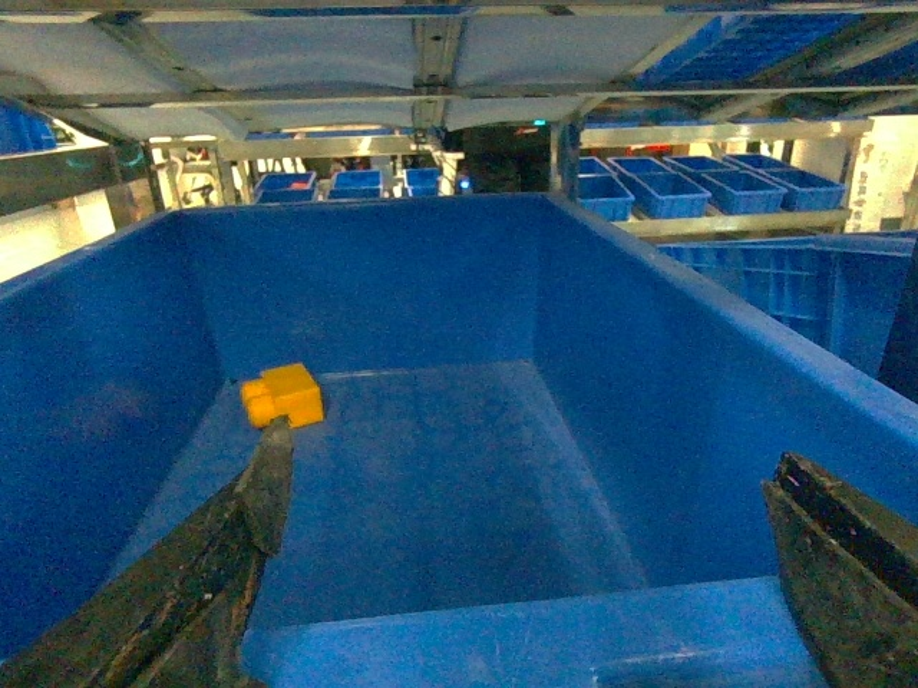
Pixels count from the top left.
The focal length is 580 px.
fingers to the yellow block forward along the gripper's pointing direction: 33.2 centimetres
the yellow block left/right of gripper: left
